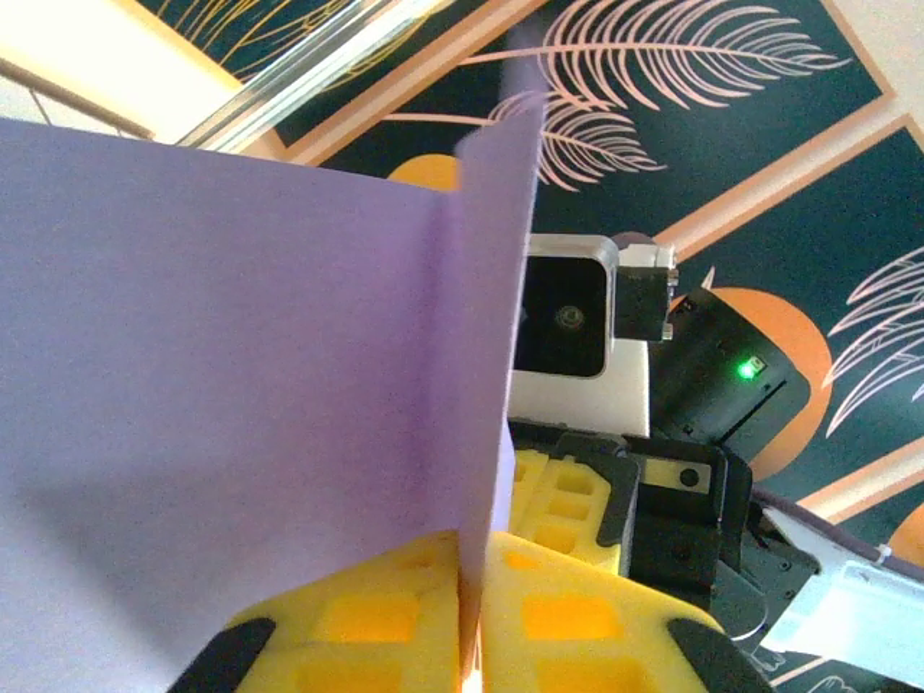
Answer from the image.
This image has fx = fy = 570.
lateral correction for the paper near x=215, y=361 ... left
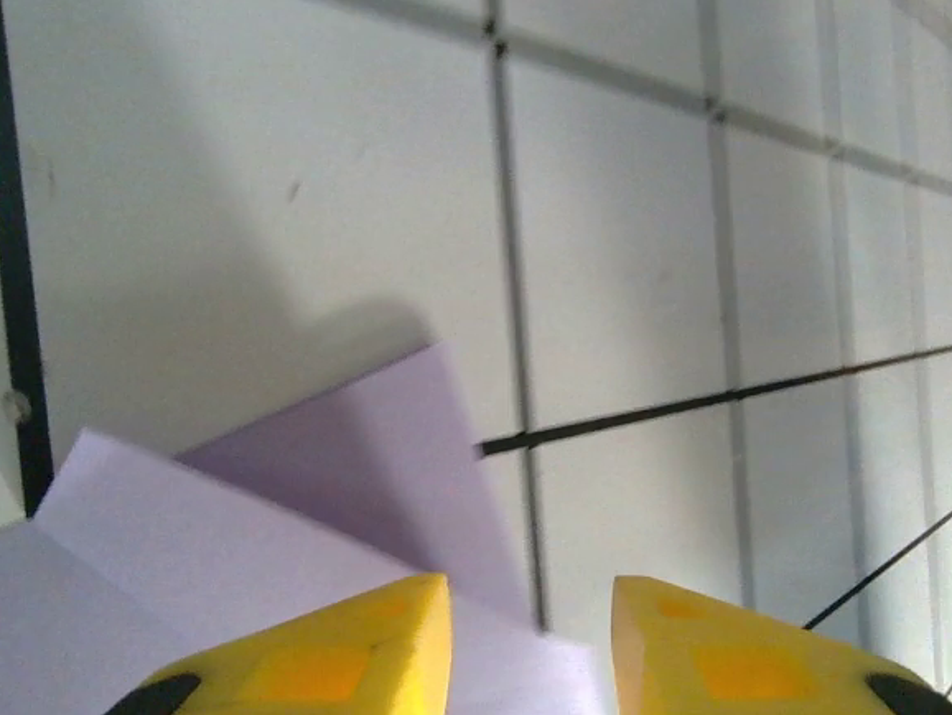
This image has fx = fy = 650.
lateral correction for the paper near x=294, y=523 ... left
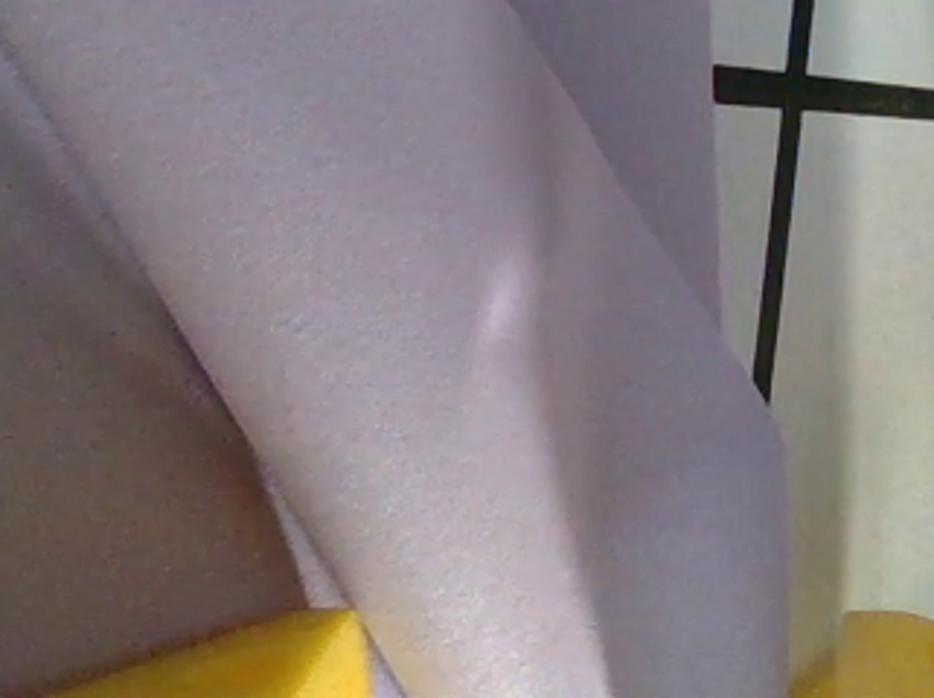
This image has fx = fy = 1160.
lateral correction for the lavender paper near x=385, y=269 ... left
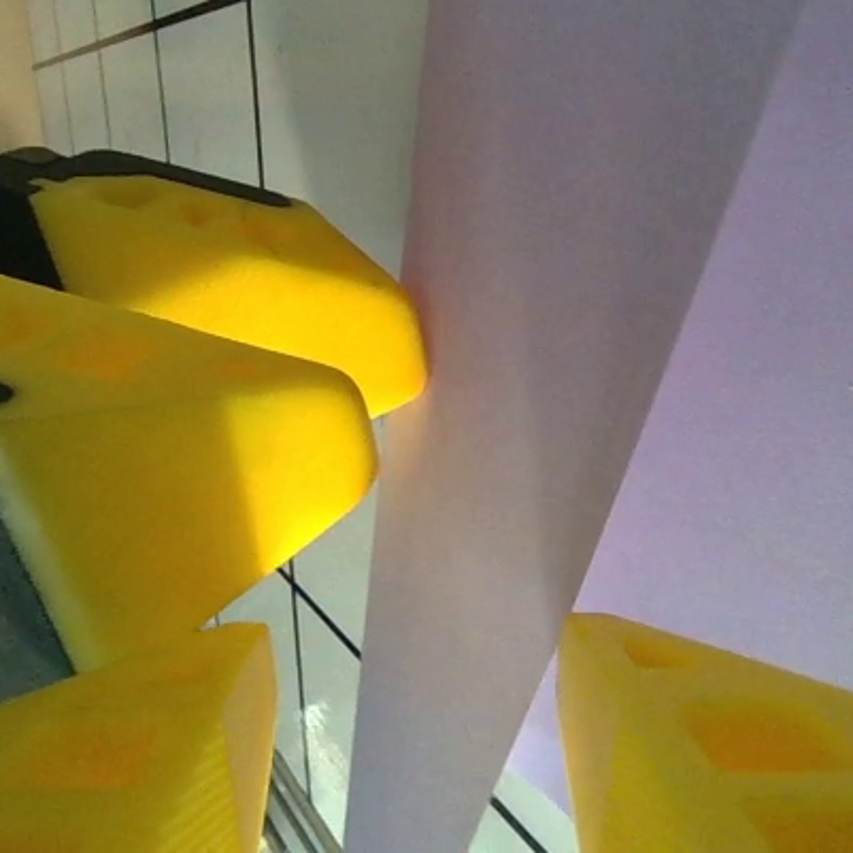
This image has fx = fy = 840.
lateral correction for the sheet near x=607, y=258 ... right
